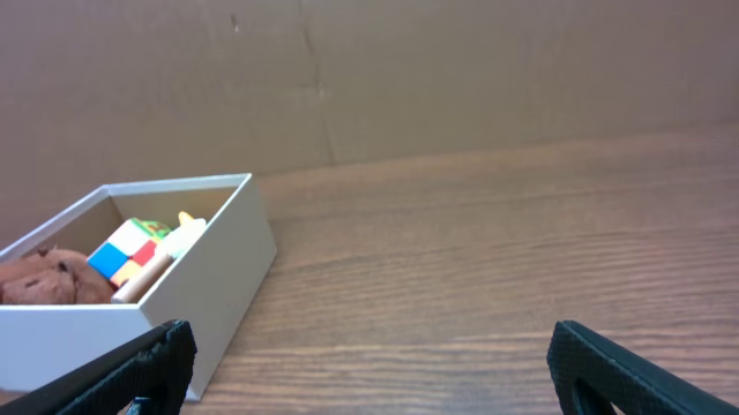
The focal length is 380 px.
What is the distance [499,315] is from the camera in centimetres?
31.6

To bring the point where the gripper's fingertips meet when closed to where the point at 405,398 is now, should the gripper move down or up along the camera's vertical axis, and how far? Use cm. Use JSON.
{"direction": "down", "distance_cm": 10.2}

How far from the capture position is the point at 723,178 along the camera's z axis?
0.441 metres

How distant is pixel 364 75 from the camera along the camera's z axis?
0.560 m

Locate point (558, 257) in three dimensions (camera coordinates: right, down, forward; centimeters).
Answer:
(18.8, 5.1, 36.5)

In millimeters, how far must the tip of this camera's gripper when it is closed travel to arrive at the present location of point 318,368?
226

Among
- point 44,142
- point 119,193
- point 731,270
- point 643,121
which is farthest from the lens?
point 44,142

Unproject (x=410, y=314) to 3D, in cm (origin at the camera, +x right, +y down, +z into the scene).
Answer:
(3.9, 9.6, 33.2)

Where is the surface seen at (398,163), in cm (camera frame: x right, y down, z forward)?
(5.3, -7.0, 60.9)

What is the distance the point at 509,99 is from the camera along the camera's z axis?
56.8cm

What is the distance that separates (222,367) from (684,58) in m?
0.700

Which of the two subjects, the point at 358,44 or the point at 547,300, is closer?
the point at 547,300

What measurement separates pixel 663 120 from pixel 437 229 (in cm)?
43.1

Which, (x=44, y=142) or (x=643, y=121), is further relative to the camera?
(x=44, y=142)

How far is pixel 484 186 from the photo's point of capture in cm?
50.5

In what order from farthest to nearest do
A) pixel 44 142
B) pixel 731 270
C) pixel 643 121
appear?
pixel 44 142 → pixel 643 121 → pixel 731 270

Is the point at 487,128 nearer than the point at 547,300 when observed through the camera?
No

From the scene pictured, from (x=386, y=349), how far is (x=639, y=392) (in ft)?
0.838

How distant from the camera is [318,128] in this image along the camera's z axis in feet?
1.987

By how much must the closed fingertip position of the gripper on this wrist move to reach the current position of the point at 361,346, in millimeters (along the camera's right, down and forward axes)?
(-3, 81, 214)

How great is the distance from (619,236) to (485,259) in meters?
0.139

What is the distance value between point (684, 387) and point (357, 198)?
0.474m

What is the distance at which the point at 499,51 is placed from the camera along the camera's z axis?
53.4 centimetres

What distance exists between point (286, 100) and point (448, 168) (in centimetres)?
27.1

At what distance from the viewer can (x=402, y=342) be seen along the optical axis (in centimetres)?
30.6

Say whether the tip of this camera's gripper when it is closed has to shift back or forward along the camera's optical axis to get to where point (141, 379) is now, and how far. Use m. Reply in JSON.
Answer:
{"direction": "back", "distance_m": 0.019}

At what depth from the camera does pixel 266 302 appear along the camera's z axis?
0.371m
